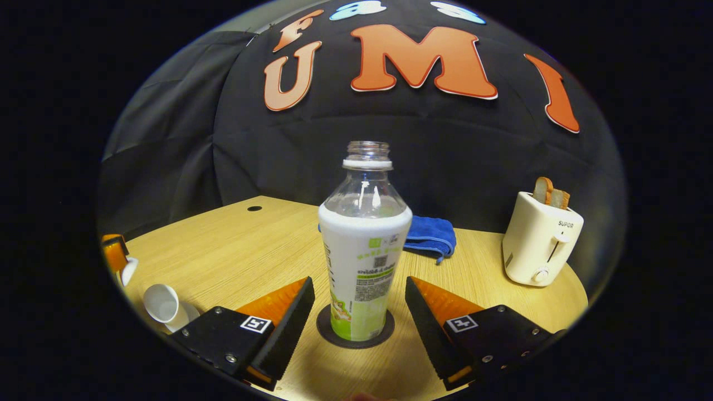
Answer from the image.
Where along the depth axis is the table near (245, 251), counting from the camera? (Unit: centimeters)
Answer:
Close to 29.8 cm.
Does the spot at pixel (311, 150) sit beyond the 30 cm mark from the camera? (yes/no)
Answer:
Yes
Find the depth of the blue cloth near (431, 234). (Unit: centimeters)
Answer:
Approximately 32.4 cm.
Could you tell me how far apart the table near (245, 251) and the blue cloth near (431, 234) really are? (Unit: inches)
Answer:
Roughly 14.7 in in a straight line.
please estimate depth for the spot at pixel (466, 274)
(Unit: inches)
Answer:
The depth is 9.7 in.
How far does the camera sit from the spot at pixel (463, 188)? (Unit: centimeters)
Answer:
About 34.9 cm.
